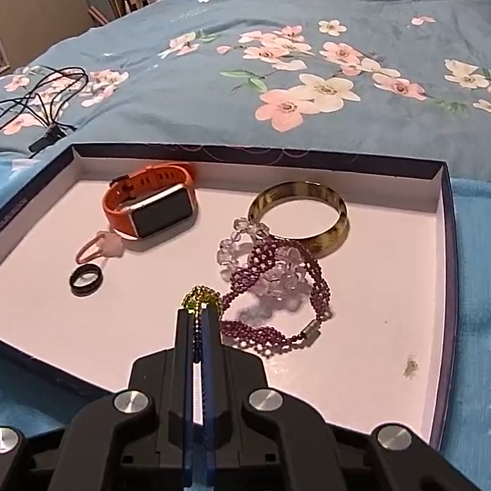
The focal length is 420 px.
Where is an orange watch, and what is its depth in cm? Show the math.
Position in the image: (147, 201)
Endpoints: (106, 216), (194, 185)
Size in pixels = √((194 - 106)² + (216 - 185)²) = 93 px
Physical size ≈ 6.2 cm
Depth = focal length × physical size / size in pixels = 420 × 6.2 / 93 = 28.0 cm
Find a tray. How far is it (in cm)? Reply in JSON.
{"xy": [379, 363], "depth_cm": 16.9}
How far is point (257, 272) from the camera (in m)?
0.208
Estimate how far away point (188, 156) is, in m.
0.307
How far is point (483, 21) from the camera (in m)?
0.773
